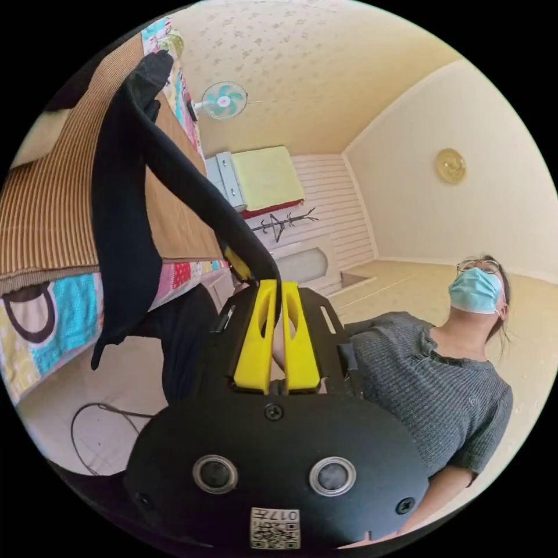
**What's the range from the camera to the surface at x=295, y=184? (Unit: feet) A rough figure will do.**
7 feet.

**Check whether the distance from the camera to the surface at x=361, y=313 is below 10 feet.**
Yes.

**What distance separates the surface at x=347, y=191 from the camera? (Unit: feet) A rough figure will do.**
9 feet.

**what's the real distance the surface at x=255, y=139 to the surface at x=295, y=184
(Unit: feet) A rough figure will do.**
3 feet.

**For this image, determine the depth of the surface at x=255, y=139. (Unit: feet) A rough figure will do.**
6 feet.

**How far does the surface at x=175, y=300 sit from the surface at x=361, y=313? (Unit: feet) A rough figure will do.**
5 feet.

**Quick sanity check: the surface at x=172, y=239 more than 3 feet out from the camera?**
No.

